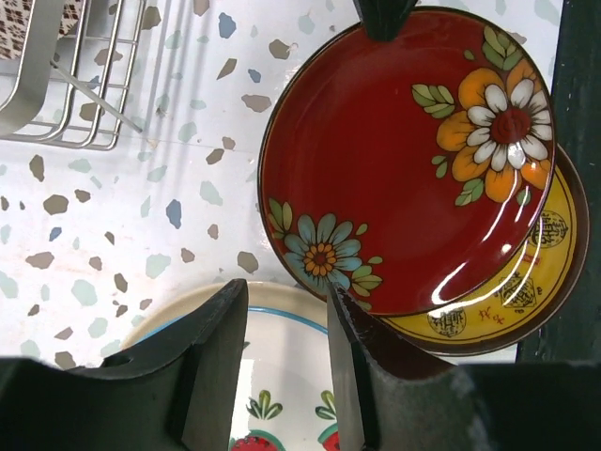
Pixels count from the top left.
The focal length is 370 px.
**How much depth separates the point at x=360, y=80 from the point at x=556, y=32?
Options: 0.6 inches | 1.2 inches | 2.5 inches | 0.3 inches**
2.5 inches

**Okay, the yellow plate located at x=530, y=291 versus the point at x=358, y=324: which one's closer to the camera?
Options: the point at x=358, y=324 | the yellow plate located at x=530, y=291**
the point at x=358, y=324

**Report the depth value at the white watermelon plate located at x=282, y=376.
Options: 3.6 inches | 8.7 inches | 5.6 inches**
8.7 inches

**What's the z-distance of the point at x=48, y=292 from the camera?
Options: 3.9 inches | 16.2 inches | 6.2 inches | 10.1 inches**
10.1 inches

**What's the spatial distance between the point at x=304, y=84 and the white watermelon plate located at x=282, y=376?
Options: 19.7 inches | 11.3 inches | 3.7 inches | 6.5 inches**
6.5 inches

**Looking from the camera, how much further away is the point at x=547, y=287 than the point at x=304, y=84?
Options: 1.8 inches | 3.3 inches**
1.8 inches

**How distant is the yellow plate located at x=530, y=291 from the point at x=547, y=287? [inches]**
0.4 inches

